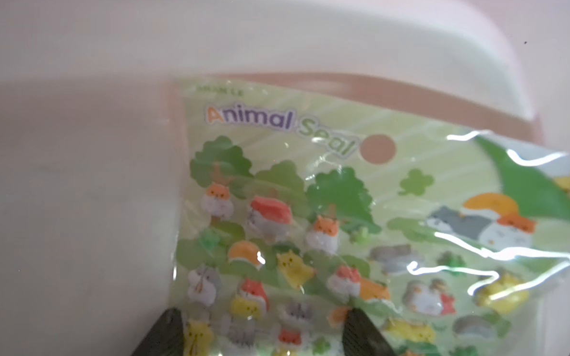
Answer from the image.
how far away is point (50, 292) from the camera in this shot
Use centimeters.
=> About 7.7 centimeters
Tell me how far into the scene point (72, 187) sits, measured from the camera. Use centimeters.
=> About 7.6 centimeters
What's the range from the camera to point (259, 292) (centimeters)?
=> About 10.1 centimeters
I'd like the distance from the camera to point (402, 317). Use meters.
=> About 0.115 meters
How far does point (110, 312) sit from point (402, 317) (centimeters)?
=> About 9.1 centimeters
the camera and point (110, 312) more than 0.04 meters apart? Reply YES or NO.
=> YES
